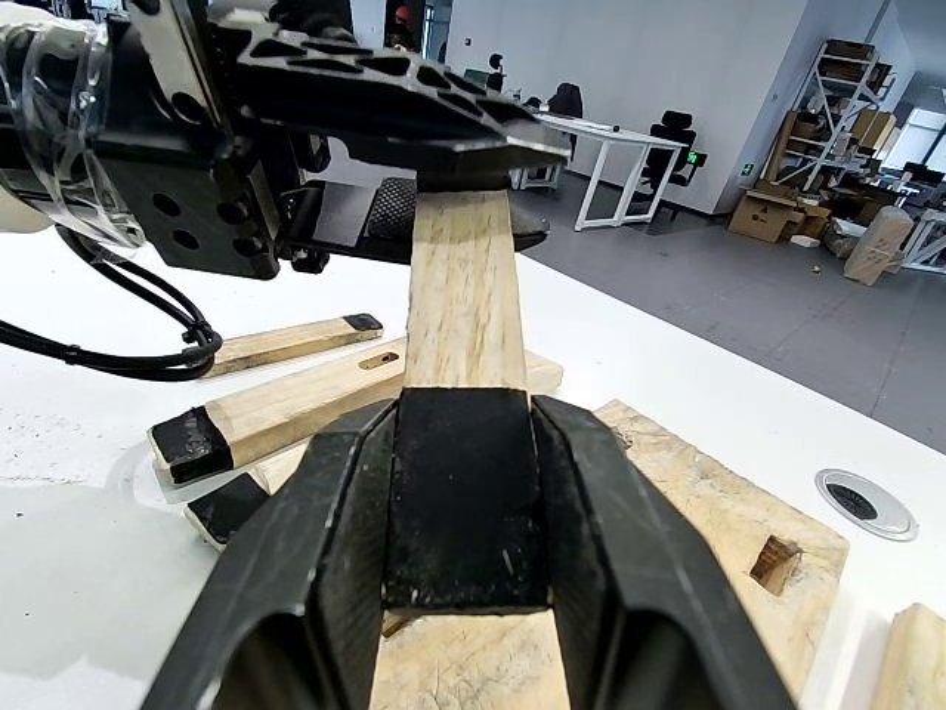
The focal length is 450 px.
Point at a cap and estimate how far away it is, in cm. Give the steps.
Position in the image: (458, 496)
Edge pixels: (467, 388), (467, 613)
Apparent span = 613 - 388 = 225 px
Actual span ≈ 4.3 cm
Distance = focal length × actual span / apparent span = 450 × 4.3 / 225 = 8.6 cm
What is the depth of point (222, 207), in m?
0.125
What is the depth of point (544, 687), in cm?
14.8
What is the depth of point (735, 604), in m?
0.051
